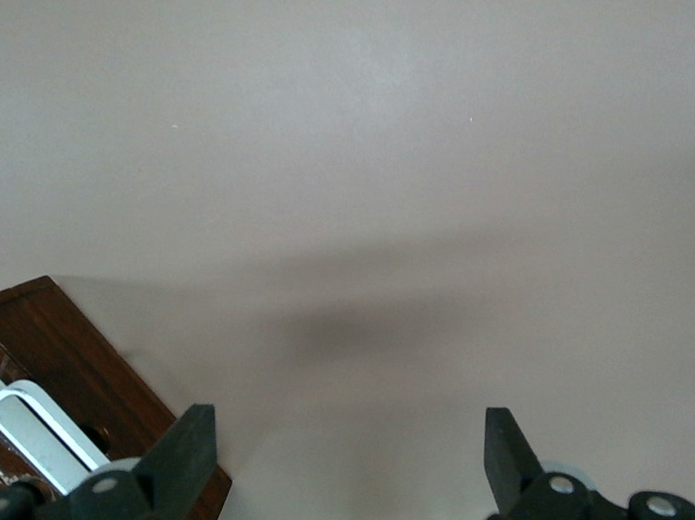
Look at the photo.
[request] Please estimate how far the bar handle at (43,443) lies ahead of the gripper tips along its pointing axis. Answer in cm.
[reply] 22.5 centimeters
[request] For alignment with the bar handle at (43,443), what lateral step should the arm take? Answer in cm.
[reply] 29.2 centimeters to the left
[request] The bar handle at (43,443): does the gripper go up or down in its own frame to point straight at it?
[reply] down
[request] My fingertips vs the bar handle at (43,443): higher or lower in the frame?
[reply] higher
